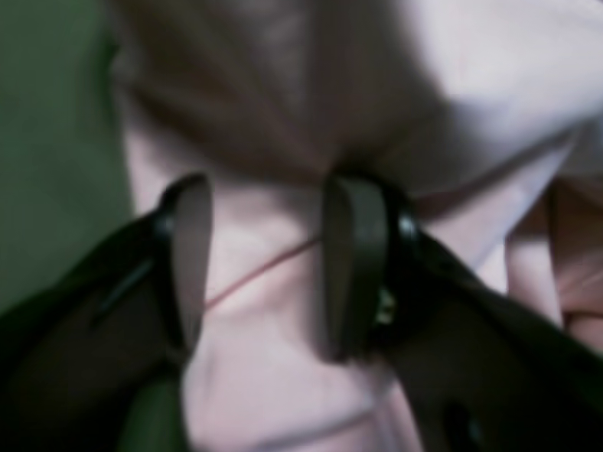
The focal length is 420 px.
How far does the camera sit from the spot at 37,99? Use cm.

~9.1 centimeters

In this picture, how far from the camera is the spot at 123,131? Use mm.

~101 millimeters

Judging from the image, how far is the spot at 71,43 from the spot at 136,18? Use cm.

~1.6 centimeters

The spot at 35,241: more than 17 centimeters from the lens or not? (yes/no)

No

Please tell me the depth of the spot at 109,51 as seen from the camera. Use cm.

~9.8 centimeters

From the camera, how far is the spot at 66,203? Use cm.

~9.5 centimeters

